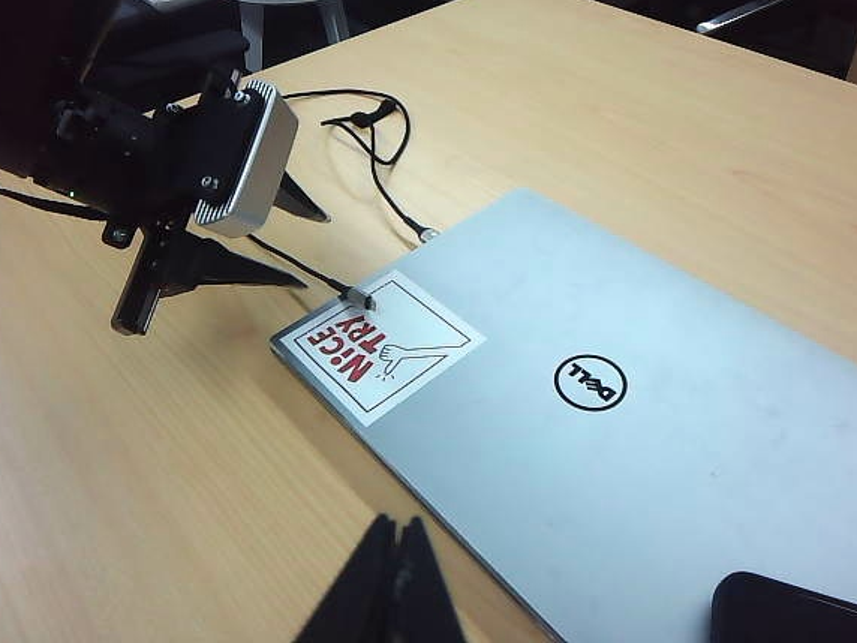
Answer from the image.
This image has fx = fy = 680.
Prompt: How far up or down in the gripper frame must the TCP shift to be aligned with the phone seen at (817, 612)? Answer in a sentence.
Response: Move the gripper 17.5 cm down.

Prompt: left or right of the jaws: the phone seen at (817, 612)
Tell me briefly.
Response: Should be right.

